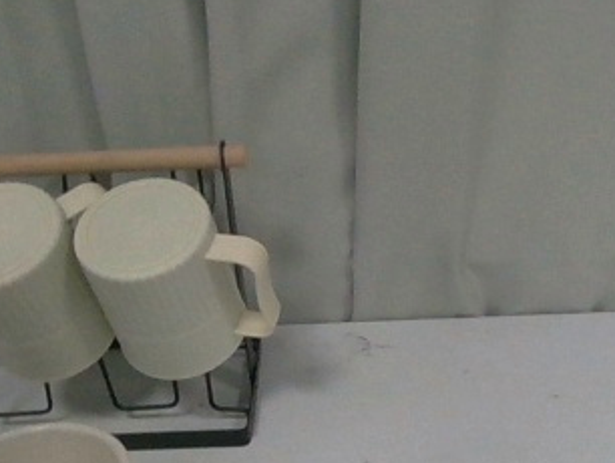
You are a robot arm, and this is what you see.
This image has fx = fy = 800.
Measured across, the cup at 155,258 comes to 8.5 centimeters.
